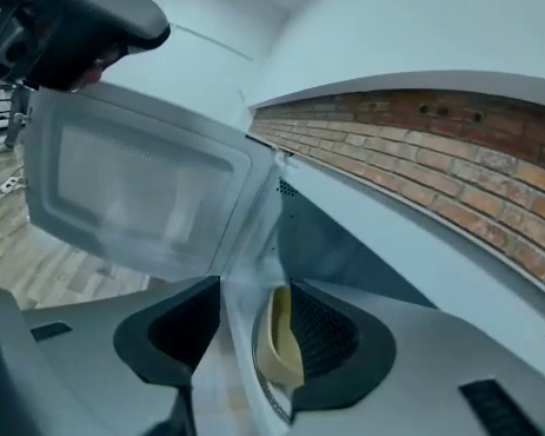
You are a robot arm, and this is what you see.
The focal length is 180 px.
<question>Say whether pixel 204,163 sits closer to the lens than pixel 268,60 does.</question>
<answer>yes</answer>
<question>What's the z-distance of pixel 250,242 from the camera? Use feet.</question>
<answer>That's 0.9 feet.</answer>
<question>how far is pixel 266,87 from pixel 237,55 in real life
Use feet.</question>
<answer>Estimated: 3.2 feet.</answer>
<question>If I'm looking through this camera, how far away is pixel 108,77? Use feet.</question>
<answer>Roughly 4.6 feet.</answer>
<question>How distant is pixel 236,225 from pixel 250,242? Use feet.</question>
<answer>That's roughly 0.1 feet.</answer>
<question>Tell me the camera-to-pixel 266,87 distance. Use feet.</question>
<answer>About 5.4 feet.</answer>
